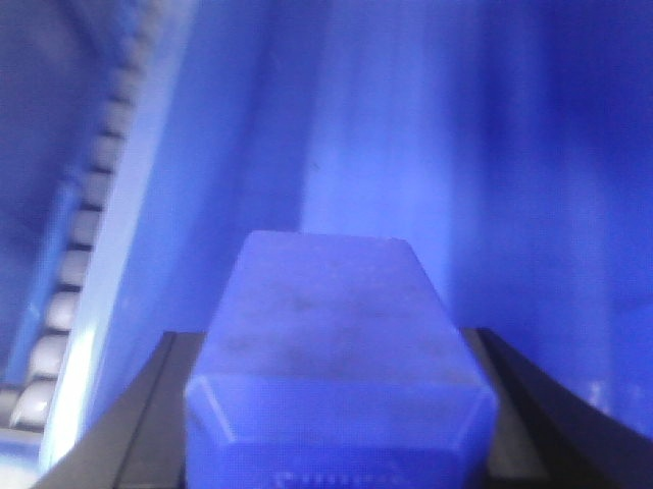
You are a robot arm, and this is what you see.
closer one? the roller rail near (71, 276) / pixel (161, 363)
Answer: Pixel (161, 363)
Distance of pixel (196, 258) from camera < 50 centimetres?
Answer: Yes
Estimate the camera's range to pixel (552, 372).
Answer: 37.0 centimetres
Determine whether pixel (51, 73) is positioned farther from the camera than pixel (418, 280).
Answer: Yes
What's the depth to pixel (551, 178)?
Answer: 42.9 centimetres
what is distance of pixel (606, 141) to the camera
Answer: 43.4 centimetres
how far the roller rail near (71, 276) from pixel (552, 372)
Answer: 38.1 centimetres
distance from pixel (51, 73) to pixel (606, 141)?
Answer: 45.6 centimetres
